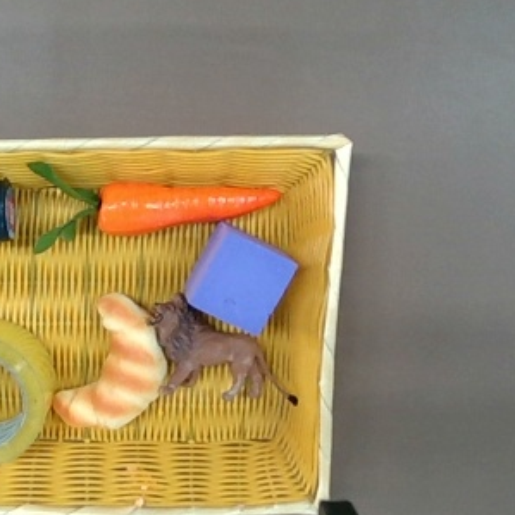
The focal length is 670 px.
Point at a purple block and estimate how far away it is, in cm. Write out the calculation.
Location: (238, 283)
Edge pixels: (198, 259), (279, 300)
Size in the image = √((279 - 198)² + (300 - 259)²) = 91 px
Actual size ≈ 6.7 cm
Depth = focal length × actual size / size in the image = 670 × 6.7 / 91 = 49.3 cm
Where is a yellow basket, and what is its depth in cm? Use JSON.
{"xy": [204, 455], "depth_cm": 56.1}
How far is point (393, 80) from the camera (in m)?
0.523
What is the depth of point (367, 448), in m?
0.574
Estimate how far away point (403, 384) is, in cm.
56.4
